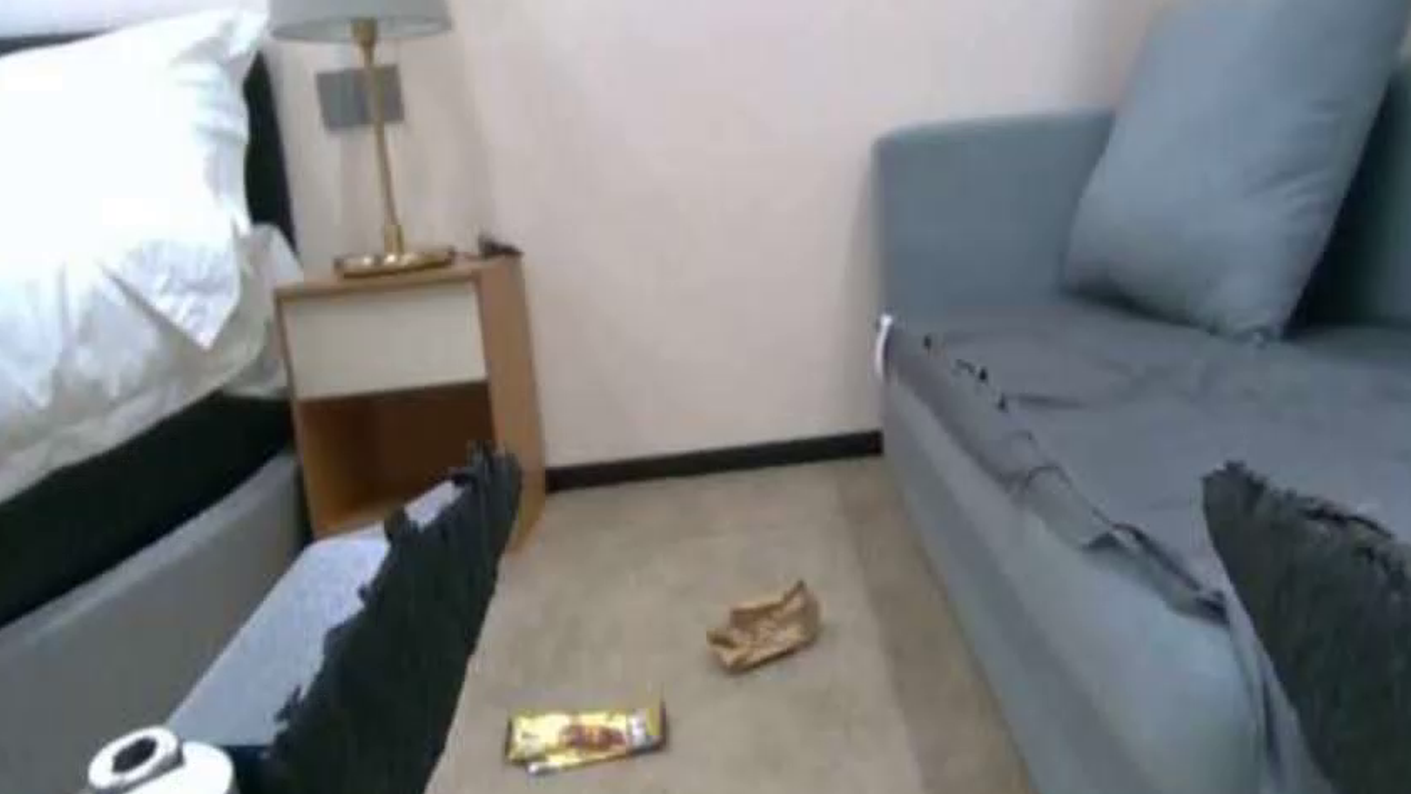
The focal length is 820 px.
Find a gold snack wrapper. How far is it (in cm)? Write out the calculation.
Position in the image: (549, 742)
Edges: (508, 746), (665, 733)
Apparent span = √((665 − 508)² + (746 − 733)²) = 158 px
True span ≈ 20.5 cm
Distance from the camera = focal length × true span ÷ apparent span = 820 × 20.5 ÷ 158 = 106.4 cm
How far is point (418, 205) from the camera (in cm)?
184.6
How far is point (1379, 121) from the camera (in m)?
1.163
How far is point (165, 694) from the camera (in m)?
1.191
